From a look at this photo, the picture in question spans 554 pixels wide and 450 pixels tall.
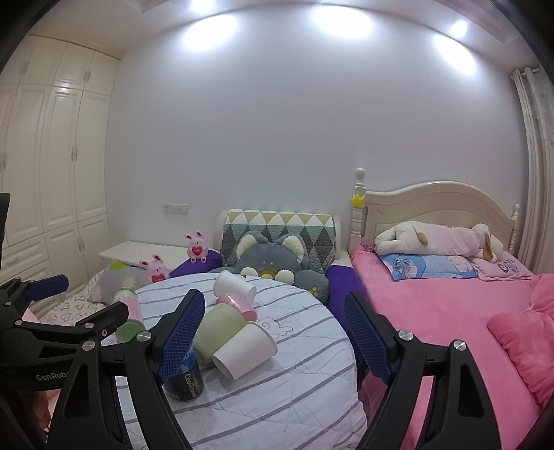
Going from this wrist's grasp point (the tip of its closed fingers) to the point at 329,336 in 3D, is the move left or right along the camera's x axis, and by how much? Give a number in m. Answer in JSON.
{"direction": "right", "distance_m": 0.108}

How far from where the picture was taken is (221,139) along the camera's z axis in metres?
1.304

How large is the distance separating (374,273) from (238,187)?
98.2 centimetres

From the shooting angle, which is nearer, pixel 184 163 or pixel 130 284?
pixel 130 284

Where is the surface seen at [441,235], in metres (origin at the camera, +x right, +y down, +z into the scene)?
(1.035, -0.009, 1.021)

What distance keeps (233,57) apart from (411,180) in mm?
1500

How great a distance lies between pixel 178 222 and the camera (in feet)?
5.047

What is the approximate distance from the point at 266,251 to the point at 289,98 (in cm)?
96.1

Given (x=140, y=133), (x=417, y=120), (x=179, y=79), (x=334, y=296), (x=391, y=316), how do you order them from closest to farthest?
(x=391, y=316), (x=334, y=296), (x=417, y=120), (x=179, y=79), (x=140, y=133)

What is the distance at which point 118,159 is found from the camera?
1495mm

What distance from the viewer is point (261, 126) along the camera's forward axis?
4.051 ft

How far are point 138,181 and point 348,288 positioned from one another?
1.751m

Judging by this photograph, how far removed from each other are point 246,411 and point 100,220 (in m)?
2.218

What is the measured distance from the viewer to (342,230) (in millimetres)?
1320

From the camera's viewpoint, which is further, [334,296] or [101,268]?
[101,268]

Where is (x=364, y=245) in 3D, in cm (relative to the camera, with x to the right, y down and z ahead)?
(57.5, 5.8, 126.9)

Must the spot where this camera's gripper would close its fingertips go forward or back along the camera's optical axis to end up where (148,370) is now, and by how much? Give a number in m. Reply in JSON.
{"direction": "back", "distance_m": 0.072}

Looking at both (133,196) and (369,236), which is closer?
(369,236)

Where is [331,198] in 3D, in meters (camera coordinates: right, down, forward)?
(0.360, -0.237, 1.281)

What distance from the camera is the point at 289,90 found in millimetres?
1134

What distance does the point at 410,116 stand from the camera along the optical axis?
102.3 centimetres

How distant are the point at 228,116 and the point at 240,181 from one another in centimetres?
46.5

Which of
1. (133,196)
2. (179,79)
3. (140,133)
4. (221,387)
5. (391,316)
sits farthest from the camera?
(133,196)

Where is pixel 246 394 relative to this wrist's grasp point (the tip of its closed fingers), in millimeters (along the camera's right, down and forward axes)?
(-41, 193, 118)

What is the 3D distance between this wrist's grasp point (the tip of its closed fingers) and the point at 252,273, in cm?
93.3

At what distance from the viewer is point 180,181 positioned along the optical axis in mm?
1442

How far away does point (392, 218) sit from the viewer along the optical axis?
1.208 meters
